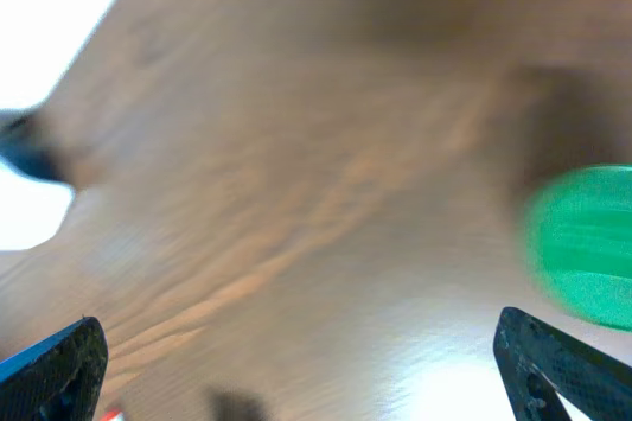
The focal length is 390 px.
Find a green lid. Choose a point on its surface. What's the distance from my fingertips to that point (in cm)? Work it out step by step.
Where the fingertips would meet: pixel (292, 347), depth ≈ 9.5 cm
Green lid: pixel (600, 221), depth ≈ 14.7 cm
Forward = object depth - fingertip depth = 14.7 - 9.5 = 5.2 cm
Right of the fingertips ≈ 11.9 cm
Down from the fingertips ≈ -2.9 cm
Total distance = √(forward² + right² + down²) = √(5.2² + 11.9² + (-2.9)²) = 13.3 cm
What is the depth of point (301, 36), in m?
0.30
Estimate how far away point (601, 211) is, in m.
0.15
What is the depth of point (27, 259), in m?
0.50
